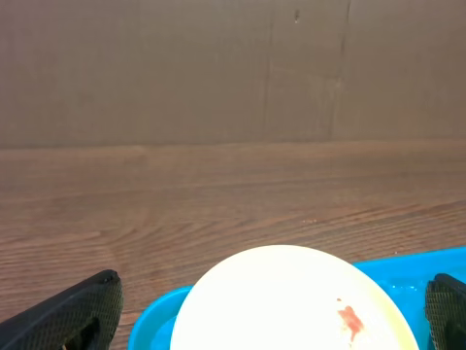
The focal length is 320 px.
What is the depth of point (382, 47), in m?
0.624
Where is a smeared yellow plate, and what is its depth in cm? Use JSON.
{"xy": [283, 297], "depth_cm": 28.7}
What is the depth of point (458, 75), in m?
0.696
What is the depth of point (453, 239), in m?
0.409
